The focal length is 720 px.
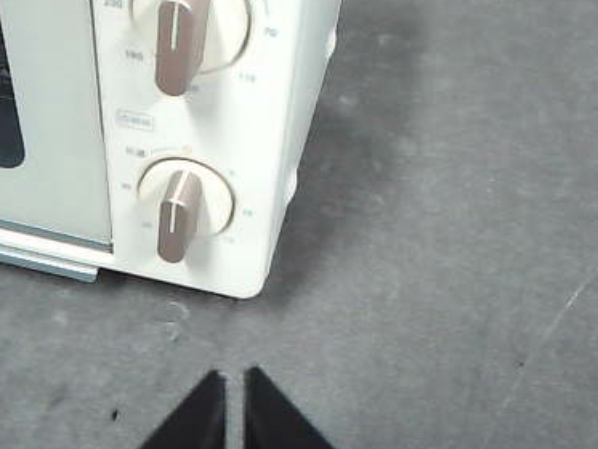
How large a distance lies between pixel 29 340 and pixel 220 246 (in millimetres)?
97

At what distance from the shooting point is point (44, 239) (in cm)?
30.0

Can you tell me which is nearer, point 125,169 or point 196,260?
point 125,169

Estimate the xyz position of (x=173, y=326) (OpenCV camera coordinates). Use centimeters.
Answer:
(-5.6, 4.5, 31.8)

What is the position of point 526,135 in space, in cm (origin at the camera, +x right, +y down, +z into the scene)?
(13.7, -5.4, 45.6)

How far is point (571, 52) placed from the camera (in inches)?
21.11

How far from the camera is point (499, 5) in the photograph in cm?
57.4

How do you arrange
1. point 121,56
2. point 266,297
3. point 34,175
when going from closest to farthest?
1. point 121,56
2. point 34,175
3. point 266,297

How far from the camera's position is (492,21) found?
21.86 inches

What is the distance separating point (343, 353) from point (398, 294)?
0.151 feet

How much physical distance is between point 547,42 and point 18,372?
432 mm

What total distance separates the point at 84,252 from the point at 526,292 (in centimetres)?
21.0

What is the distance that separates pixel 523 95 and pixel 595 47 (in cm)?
9.7

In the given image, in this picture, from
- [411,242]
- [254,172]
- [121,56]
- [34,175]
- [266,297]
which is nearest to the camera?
[121,56]

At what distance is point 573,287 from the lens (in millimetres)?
369

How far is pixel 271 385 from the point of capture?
11.3 cm

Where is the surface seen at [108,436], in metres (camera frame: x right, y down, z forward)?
(-0.074, 0.083, 0.276)

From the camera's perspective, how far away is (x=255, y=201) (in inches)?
10.26

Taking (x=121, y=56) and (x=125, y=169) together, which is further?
(x=125, y=169)

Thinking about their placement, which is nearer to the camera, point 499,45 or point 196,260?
point 196,260

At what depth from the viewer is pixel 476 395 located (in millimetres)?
316

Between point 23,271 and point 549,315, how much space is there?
0.810 feet

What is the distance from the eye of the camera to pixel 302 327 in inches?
12.90
